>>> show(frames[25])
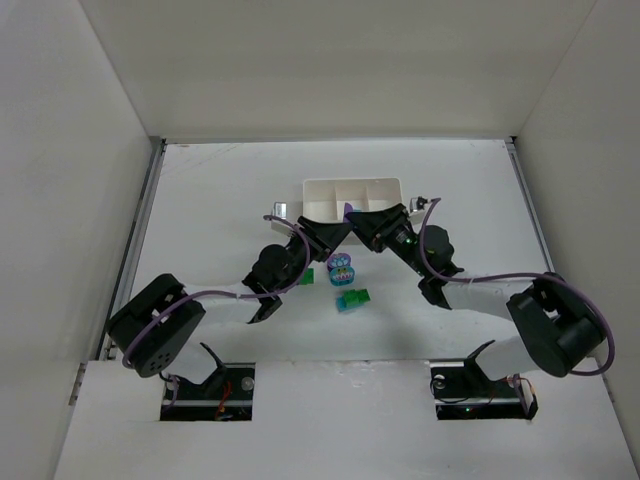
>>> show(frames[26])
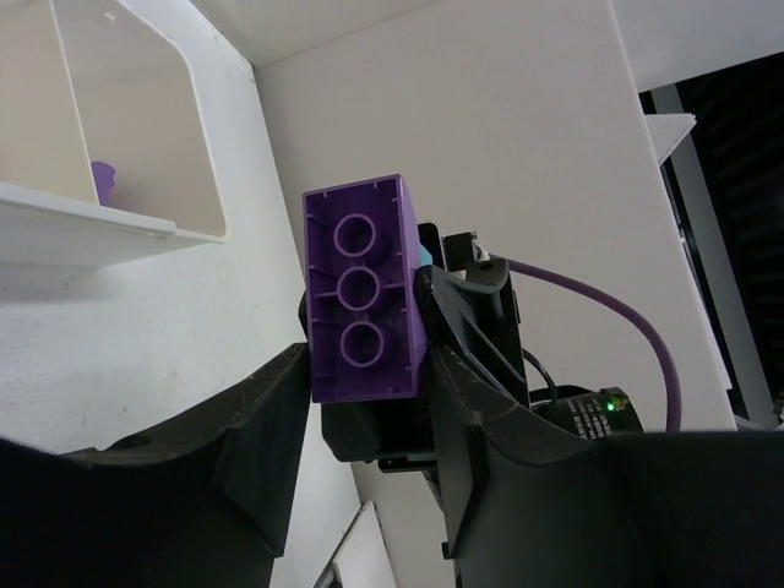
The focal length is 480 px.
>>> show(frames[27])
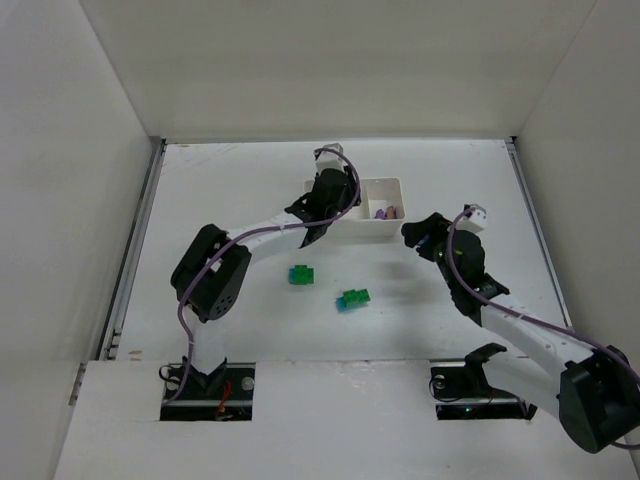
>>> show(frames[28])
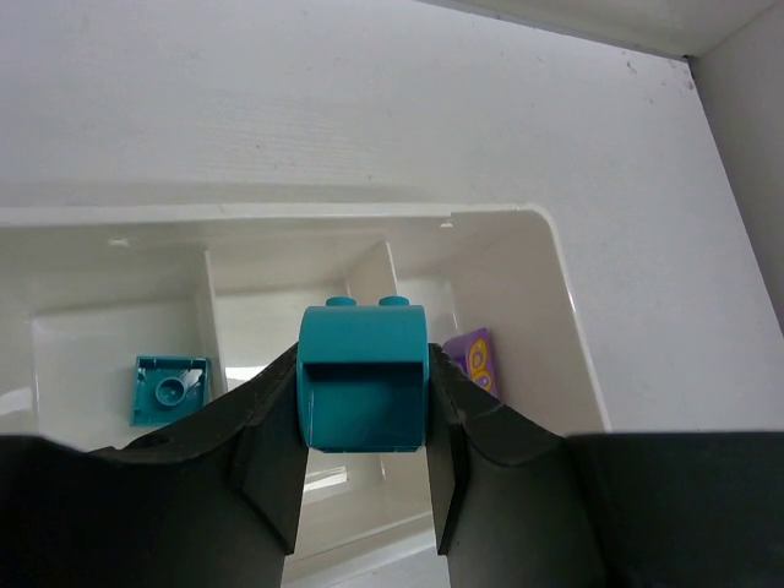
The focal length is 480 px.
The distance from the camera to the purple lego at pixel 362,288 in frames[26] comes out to 14.4 cm.
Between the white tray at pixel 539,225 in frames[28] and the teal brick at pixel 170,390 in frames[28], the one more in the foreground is the teal brick.
